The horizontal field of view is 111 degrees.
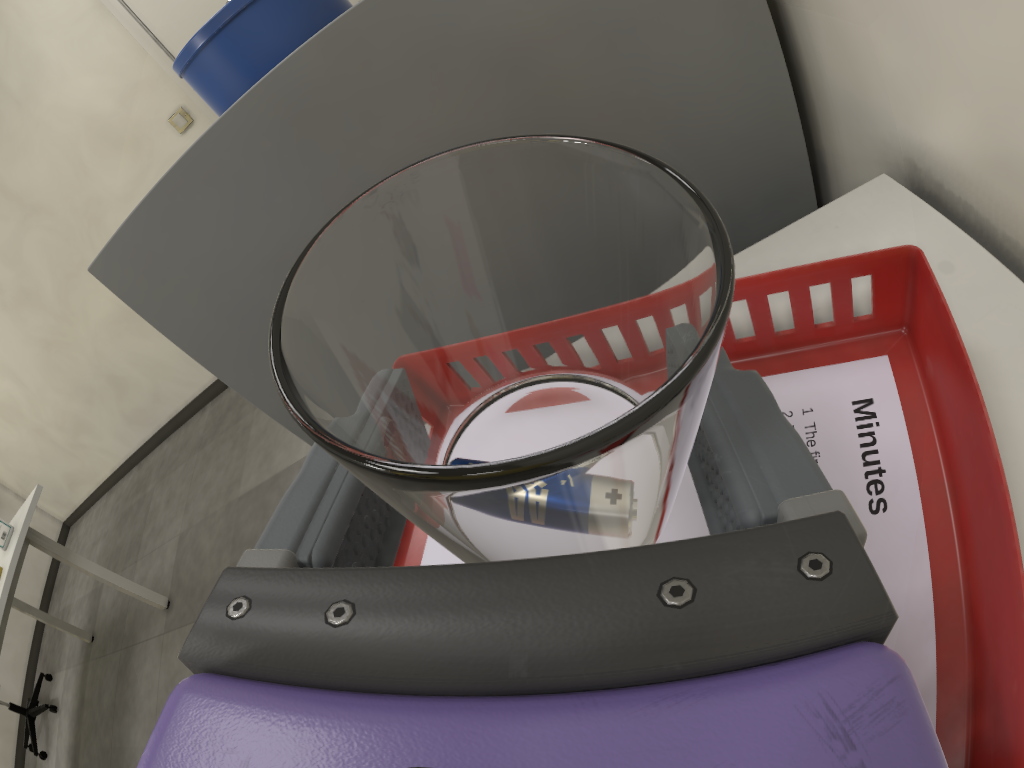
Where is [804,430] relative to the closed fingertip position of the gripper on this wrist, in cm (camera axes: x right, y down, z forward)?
(14.7, 2.3, 9.7)

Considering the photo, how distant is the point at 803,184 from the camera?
447mm

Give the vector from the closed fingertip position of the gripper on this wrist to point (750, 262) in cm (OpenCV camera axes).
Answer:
(16.0, -8.7, 18.6)

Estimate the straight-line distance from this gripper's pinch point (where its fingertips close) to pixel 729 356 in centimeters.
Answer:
19.1

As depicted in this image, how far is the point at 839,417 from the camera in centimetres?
24.3

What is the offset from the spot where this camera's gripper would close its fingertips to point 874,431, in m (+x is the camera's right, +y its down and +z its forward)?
(0.179, 0.023, 0.074)

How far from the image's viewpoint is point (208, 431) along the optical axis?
246.4cm

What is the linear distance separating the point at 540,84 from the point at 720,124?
0.164 metres

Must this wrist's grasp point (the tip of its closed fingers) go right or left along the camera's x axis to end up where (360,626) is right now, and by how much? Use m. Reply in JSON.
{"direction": "left", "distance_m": 0.028}

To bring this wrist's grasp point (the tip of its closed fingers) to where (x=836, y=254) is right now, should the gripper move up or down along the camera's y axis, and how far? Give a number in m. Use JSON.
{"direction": "up", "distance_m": 0.089}

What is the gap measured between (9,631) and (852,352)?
474.6cm

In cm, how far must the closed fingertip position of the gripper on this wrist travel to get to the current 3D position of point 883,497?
18.8

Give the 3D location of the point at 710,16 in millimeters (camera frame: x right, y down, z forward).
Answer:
(156, -290, 324)

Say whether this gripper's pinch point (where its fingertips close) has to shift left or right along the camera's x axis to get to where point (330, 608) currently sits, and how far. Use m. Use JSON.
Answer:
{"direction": "left", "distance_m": 0.033}

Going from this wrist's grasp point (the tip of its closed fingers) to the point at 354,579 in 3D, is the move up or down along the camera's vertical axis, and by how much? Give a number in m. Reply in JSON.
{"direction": "down", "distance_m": 0.026}

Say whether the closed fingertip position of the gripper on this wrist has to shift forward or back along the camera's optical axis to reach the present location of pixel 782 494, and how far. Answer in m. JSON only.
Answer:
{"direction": "back", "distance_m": 0.076}

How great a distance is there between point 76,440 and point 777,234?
3895mm

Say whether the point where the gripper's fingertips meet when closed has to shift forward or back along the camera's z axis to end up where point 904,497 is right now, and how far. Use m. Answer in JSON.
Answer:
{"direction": "forward", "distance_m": 0.048}

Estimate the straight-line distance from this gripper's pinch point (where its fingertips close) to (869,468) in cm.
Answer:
18.7

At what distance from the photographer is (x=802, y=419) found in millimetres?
255
